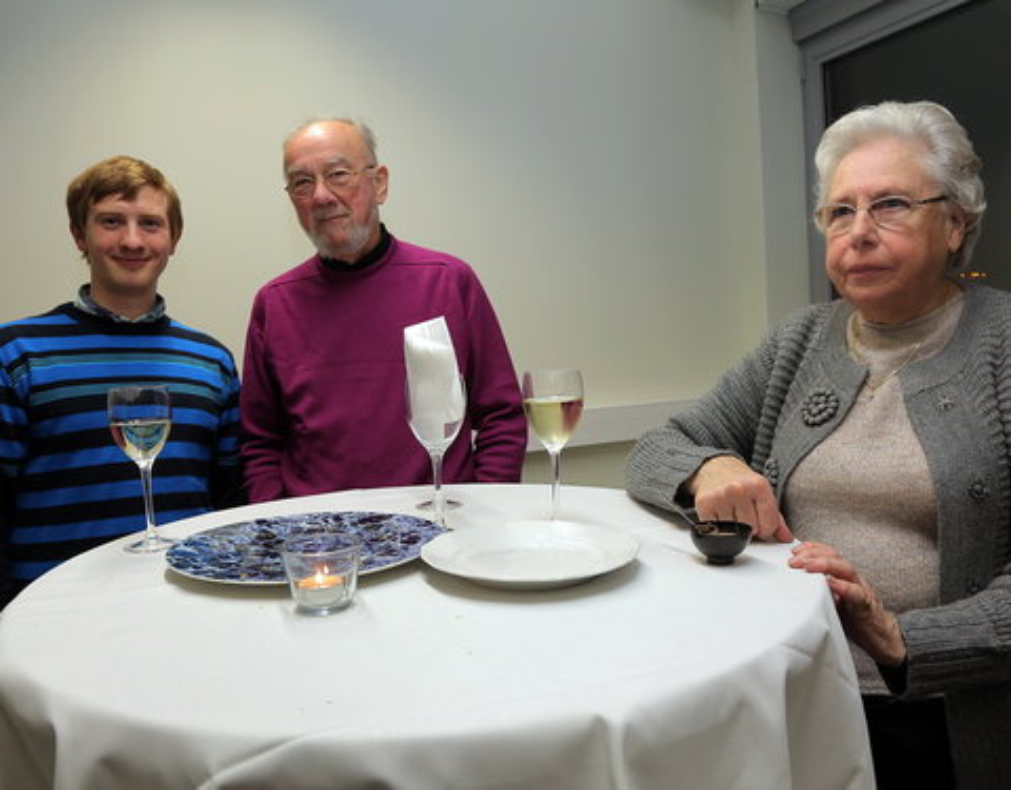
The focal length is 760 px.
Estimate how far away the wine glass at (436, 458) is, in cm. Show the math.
Edges: (440, 389), (440, 525)
Actual size ~ 20.5 cm
Apparent size = 525 - 389 = 136 px
Distance from the camera = focal length * actual size / apparent size = 760 * 20.5 / 136 = 114.6 cm
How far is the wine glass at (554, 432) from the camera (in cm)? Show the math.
Edges: (547, 369), (555, 519)
Actual size ~ 21.2 cm
Apparent size = sqrt((555 - 547)**2 + (519 - 369)**2) = 150 px
Distance from the camera = focal length * actual size / apparent size = 760 * 21.2 / 150 = 107.4 cm
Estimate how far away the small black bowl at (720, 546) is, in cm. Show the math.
Edges: (690, 535), (751, 535)
Actual size ~ 7.1 cm
Apparent size = 751 - 690 = 61 px
Distance from the camera = focal length * actual size / apparent size = 760 * 7.1 / 61 = 88.5 cm
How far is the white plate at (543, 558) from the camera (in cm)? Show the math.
Edges: (421, 554), (637, 554)
Actual size ~ 25.9 cm
Apparent size = 637 - 421 = 216 px
Distance from the camera = focal length * actual size / apparent size = 760 * 25.9 / 216 = 91.1 cm
